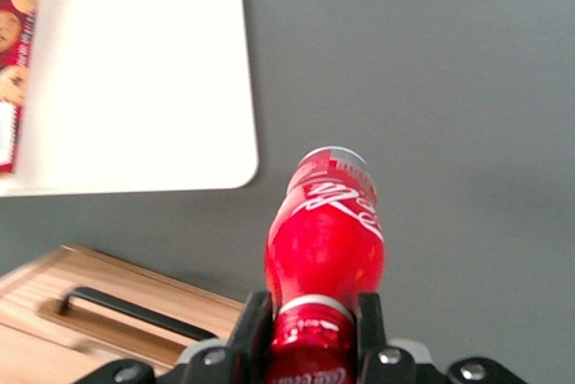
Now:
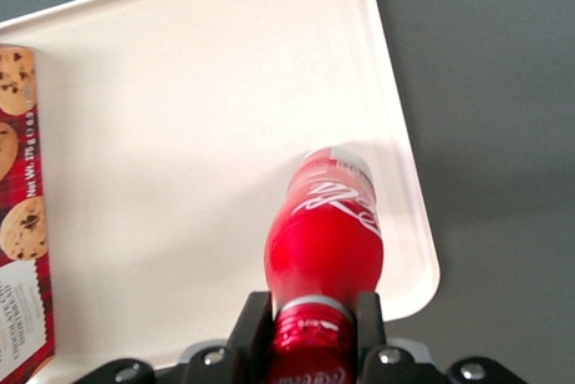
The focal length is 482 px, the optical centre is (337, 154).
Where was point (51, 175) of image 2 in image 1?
[36, 58]
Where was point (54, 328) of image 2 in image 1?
[17, 155]
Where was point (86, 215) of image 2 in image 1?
[53, 87]
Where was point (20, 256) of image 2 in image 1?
[6, 99]
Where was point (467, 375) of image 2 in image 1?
on the gripper
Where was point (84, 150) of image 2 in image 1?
[60, 45]
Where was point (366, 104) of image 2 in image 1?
[236, 51]
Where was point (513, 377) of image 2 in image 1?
on the gripper
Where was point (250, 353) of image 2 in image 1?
on the gripper
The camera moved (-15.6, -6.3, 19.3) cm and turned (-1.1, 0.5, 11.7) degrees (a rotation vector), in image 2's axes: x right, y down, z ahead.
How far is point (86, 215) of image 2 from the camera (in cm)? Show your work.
In image 1: (53, 87)
Lens distortion: small
Corrected for the turn = (53, 87) rotated by (1.1, -0.5, -11.7) degrees = (38, 137)
Parallax in y = 137 - 215 = -78 px
Pixels from centre = 137 - 154 = -17 px
Depth = (focal length * move down - pixels from centre * move ahead) / parallax = (482 * (-6.3) - (-17) * 19.3) / (-78) = (-3036.6 - (-328.1)) / (-78) = -2708.5 / (-78) = 34.7 cm
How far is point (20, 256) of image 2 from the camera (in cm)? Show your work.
In image 1: (6, 99)
Lens distortion: small
Corrected for the turn = (6, 99) rotated by (1.1, -0.5, -11.7) degrees = (-6, 159)
Parallax in y = 159 - 256 = -97 px
Pixels from centre = 159 - 154 = 5 px
Depth = (focal length * move down - pixels from centre * move ahead) / parallax = (482 * (-6.3) - 5 * 19.3) / (-97) = (-3036.6 - 96.5) / (-97) = -3133.1 / (-97) = 32.3 cm
